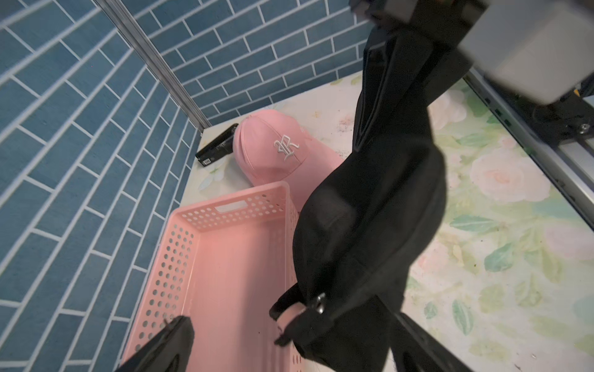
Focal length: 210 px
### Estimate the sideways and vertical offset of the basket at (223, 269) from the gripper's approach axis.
13 centimeters left, 21 centimeters down.

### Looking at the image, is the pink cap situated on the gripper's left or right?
Left.

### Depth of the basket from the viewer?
41 centimeters.

